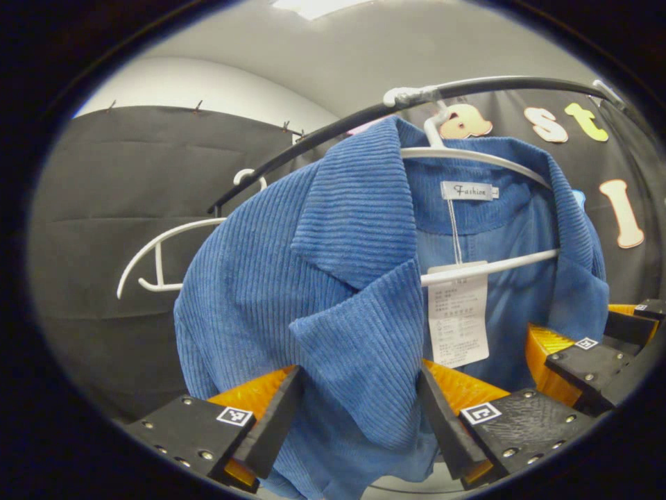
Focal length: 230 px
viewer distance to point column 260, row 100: 160.5 cm
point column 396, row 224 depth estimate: 9.4 cm
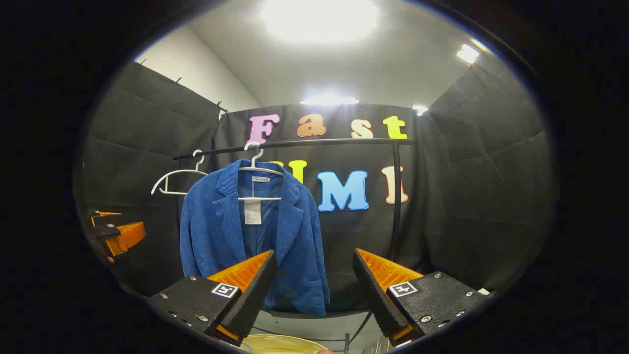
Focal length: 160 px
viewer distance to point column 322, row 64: 160.7 cm
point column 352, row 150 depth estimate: 108.3 cm
